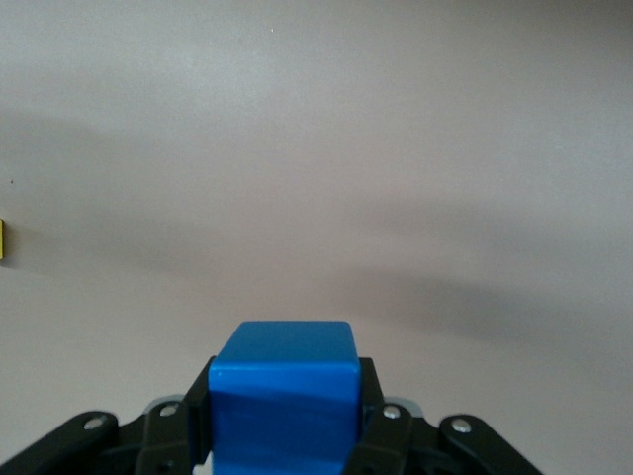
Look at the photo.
Checking: how far is the blue cube at (284, 400) from my camera right now, in millimetres? Roughly is fine.
Approx. 125 millimetres

So how far away from us is the surface at (384, 345) in this picture, in millimetres? Roughly is fine.
Approx. 425 millimetres

Do you think the surface at (497, 246) or the surface at (291, 372) is closer to the camera?
The surface at (291, 372)

Which is the far one, the surface at (514, 217) or the surface at (287, 406)?
The surface at (514, 217)

the camera and the surface at (35, 104) more than 600 millimetres apart? Yes or no?
No

